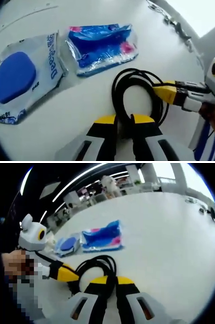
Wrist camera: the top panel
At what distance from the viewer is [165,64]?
0.224 meters

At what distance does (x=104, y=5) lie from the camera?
24.5cm

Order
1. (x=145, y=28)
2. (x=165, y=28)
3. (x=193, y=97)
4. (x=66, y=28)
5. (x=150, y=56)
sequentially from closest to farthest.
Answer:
(x=193, y=97), (x=66, y=28), (x=150, y=56), (x=145, y=28), (x=165, y=28)

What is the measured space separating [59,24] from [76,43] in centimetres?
10.4

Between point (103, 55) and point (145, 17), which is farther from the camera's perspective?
point (145, 17)

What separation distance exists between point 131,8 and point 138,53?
31.2 cm

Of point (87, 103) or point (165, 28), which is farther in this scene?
point (165, 28)

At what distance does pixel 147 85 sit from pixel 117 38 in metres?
0.107

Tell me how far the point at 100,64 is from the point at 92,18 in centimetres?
14.8

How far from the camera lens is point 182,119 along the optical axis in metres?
0.170

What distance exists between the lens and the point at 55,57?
0.105 metres

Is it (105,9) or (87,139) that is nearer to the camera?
(87,139)

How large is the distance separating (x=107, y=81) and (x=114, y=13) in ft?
0.794

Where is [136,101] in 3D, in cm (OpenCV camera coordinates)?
(5.0, 3.7, 14.8)

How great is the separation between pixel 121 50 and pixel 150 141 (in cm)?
16.2

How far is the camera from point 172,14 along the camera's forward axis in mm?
1146

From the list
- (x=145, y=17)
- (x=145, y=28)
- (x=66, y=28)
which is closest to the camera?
(x=66, y=28)

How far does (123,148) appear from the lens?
0.109 metres

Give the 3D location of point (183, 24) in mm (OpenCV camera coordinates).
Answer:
(1461, -1125, 1057)

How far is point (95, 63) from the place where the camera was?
142 millimetres

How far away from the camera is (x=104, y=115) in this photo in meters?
0.123

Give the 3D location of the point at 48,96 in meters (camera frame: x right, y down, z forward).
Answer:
(-0.084, 0.023, 0.106)

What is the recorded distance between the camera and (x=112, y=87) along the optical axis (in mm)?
141
